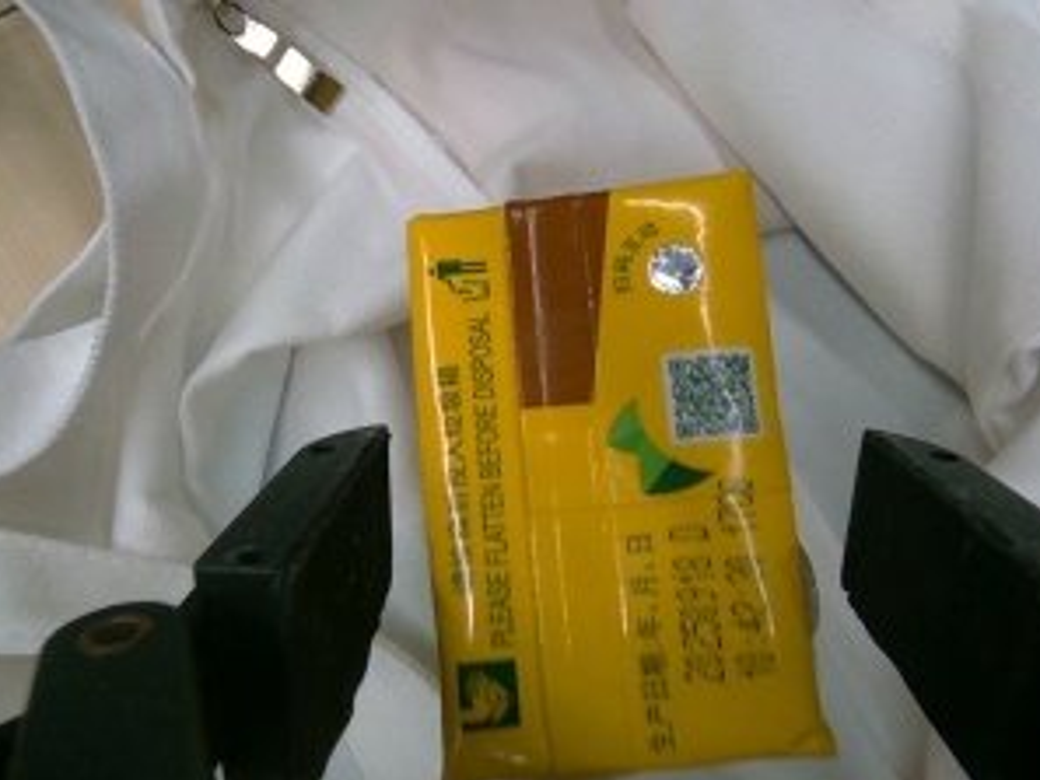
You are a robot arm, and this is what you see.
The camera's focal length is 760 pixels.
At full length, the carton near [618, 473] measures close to 6.2 cm.
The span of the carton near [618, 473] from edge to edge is 3.9 cm.
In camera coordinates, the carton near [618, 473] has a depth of 8.0 cm.
